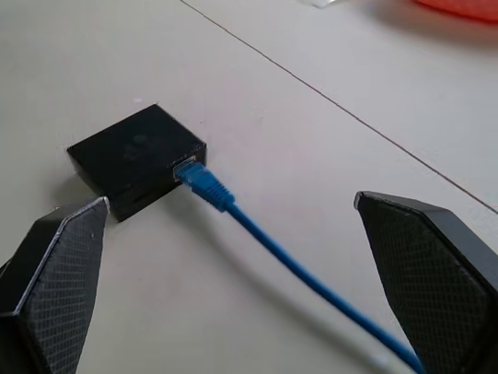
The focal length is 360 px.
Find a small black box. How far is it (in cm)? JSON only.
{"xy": [126, 162], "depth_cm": 18.2}
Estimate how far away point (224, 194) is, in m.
0.174
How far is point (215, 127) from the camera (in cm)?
22.8
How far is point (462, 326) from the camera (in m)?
0.063
